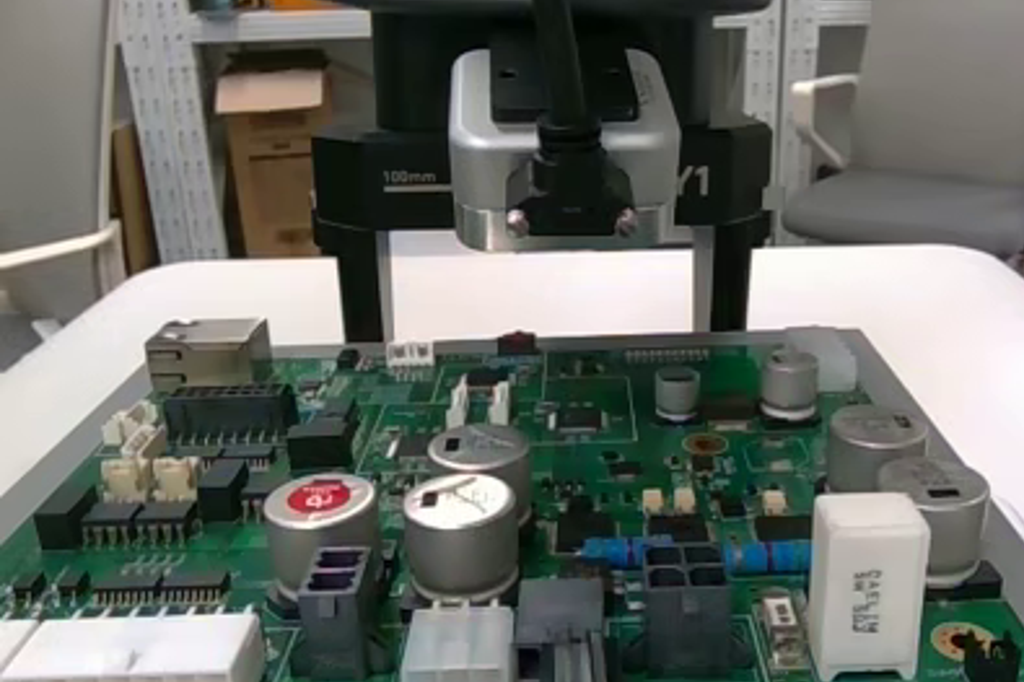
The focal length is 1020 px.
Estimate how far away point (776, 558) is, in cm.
17.1
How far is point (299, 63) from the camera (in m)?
2.374
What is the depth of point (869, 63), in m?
2.149
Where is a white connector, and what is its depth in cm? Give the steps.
Pixel: (460, 667)
Edge pixels: (401, 667), (518, 662)
Size in the image = √((518 - 401)² + (667 - 662)²) = 117 px
True size ≈ 1.6 cm
Distance = focal length × true size / size in the image = 1020 × 1.6 / 117 = 13.9 cm
